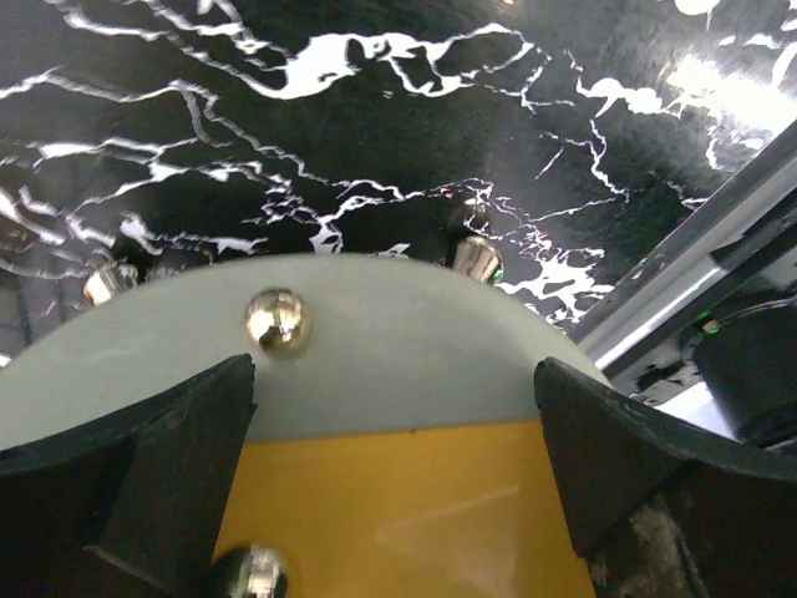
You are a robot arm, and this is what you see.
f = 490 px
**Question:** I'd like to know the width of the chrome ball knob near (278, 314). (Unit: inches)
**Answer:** 0.8 in

